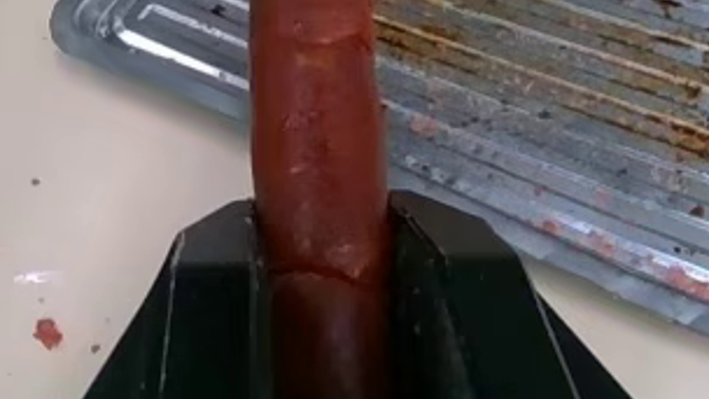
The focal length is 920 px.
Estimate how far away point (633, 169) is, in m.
0.231
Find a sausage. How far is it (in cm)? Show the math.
Pixel: (318, 108)
Opposite edges: (256, 191), (386, 184)
Span in pixels = √((386 - 256)² + (191 - 184)²) = 130 px
Real span ≈ 1.3 cm
Distance = focal length × real span / span in pixels = 920 × 1.3 / 130 = 9.2 cm
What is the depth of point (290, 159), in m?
0.089
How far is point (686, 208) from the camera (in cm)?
22.3
